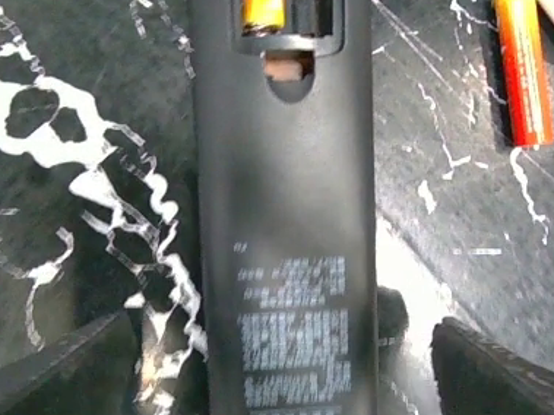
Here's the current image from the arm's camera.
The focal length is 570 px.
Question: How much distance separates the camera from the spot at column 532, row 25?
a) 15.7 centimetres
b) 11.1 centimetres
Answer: a

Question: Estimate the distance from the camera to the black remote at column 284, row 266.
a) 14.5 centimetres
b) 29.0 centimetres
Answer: a

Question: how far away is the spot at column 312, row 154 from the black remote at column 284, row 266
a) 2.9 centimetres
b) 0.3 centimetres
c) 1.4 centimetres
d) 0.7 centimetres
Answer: a

